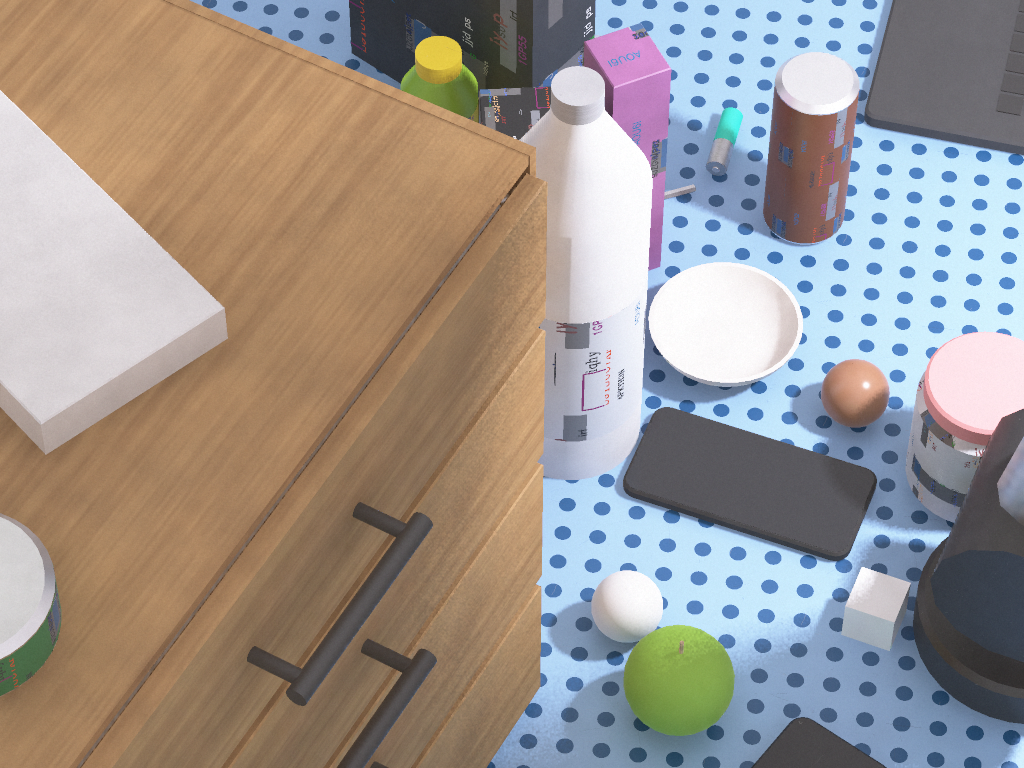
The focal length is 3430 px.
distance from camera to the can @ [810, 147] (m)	2.16
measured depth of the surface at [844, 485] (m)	2.11
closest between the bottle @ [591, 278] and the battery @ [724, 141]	bottle
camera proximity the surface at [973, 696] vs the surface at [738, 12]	surface at [973, 696]
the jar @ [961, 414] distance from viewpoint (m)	2.03
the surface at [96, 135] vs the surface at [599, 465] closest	surface at [96, 135]
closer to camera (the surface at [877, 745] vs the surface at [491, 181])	surface at [491, 181]
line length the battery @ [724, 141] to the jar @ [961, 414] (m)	0.33
